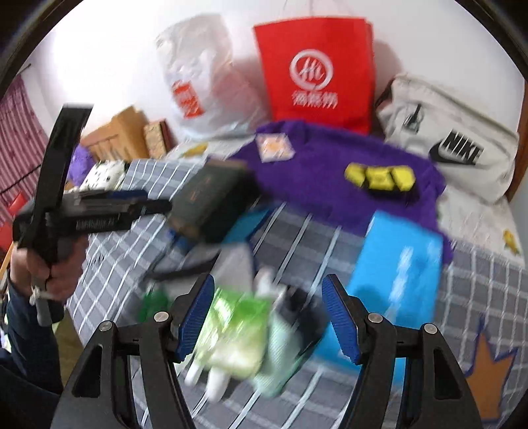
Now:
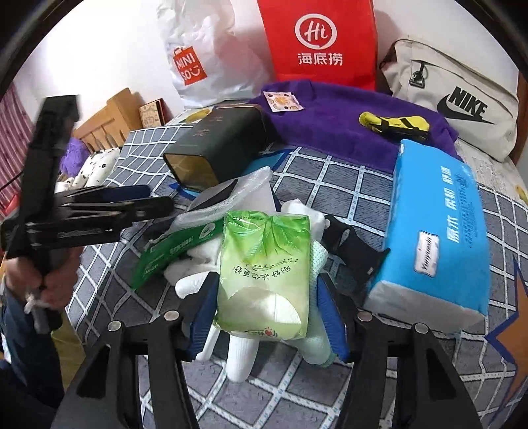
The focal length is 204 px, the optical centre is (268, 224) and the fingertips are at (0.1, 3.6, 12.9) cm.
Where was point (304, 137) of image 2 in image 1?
[289, 193]
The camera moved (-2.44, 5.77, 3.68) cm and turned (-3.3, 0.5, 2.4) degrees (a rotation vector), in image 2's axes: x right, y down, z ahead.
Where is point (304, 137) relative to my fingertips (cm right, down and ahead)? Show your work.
In image 1: (289, 193)
Lens distortion: too large to triangulate
Estimated depth ~ 24.0 cm
Right of the camera ~ 4.6 cm
Down from the camera ~ -11.1 cm
From the fingertips = (right, down, depth) - fingertips = (4.6, -11.1, 24.0) - (0.1, 3.6, 12.9) = (4.5, -14.7, 11.1) cm
Is that point where the fingertips would close? no
